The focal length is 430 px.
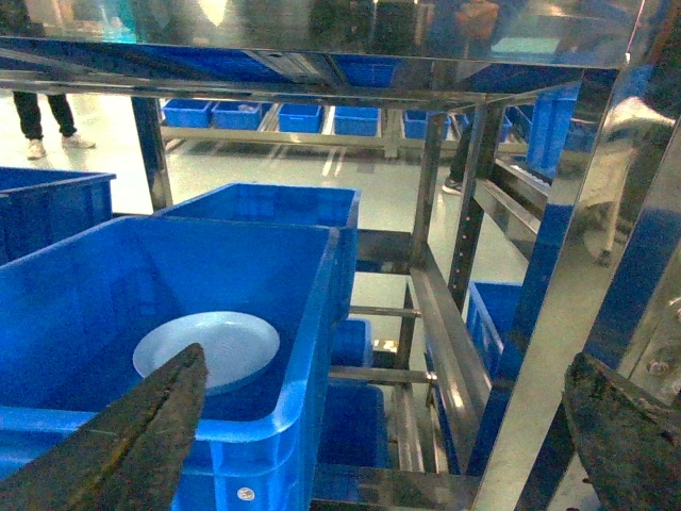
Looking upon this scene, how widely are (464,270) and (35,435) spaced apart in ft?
3.09

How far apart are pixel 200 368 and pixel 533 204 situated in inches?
29.31

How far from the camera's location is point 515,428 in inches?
12.51

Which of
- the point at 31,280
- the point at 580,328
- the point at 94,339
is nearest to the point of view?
the point at 580,328

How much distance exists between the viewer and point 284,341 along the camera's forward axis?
2.042 feet

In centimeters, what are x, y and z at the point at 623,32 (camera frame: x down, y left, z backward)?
(-9.8, -11.6, -17.8)

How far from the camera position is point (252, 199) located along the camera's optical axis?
1068 millimetres

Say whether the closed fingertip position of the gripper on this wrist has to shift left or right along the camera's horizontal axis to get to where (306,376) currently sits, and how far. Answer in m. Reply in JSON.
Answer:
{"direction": "left", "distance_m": 0.033}

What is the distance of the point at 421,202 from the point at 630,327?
73.2cm

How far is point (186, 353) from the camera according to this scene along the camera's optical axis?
9.2 centimetres

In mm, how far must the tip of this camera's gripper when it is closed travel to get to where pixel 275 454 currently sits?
157

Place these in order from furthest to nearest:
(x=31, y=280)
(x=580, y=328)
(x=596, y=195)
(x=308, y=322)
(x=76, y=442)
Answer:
(x=31, y=280), (x=308, y=322), (x=580, y=328), (x=596, y=195), (x=76, y=442)

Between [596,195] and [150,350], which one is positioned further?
[150,350]

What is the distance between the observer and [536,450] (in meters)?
0.33

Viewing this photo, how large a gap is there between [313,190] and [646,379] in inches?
33.50

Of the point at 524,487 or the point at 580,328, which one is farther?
the point at 524,487

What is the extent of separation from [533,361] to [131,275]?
22.52 inches

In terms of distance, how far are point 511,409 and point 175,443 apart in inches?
11.11

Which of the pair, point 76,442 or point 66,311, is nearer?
point 76,442

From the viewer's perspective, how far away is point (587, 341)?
28.1cm

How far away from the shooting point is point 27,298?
44.4 centimetres

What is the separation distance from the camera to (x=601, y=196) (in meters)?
0.22

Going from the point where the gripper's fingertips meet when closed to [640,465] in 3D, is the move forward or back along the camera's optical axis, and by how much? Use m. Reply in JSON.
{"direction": "back", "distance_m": 0.025}

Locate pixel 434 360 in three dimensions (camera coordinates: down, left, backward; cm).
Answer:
(14.7, -13.6, -65.4)

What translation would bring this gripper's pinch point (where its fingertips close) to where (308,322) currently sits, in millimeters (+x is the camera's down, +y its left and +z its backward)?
(24, 40, -245)

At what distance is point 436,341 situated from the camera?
0.69 metres

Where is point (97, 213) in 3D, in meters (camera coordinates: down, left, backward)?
(-0.126, 0.611, -1.045)
